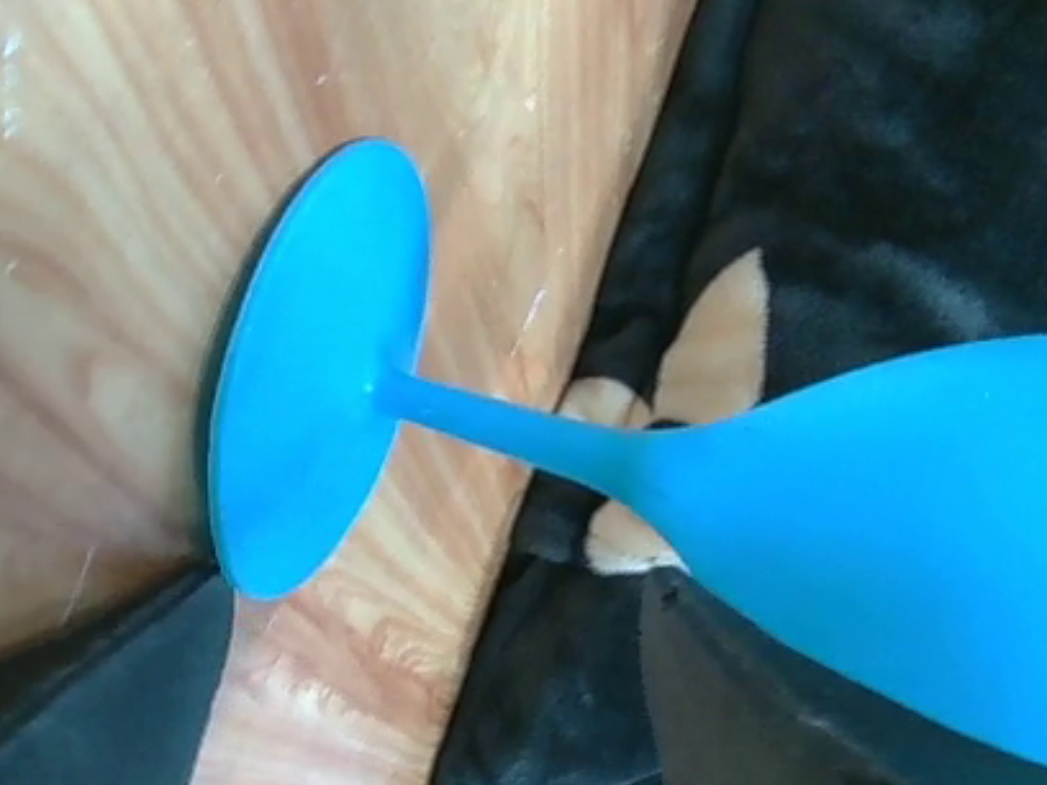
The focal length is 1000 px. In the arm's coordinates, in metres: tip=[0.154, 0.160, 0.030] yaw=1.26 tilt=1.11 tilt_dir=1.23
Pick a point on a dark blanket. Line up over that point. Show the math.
Dark blanket: pixel (976, 98)
Spot straight below the gripper: (277, 528)
Error right in the image ≈ 0.241 m
Error up in the image ≈ -0.033 m, ignoring height (the point only appears above the landing spot because of the viewpoint)
Image right, in the arm's axes = (cos(yaw), sin(yaw)) = (cos(1.26), sin(1.26)) = (0.306, 0.952)
Image up, in the arm's axes = (-sin(yaw), cos(yaw)) = (-0.952, 0.306)
Move = error right × image right + error up × image up = 0.241 × (0.306, 0.952) + (-0.033) × (-0.952, 0.306) = (0.105, 0.219) m
New position = tip + move = (0.154, 0.160) + (0.105, 0.219) = (0.259, 0.379) m
Length of the move = √(0.105² + 0.219²) = 0.243 m
Lined up before moving (within 0.02 m)? 0.243 ≥ 0.02, so no
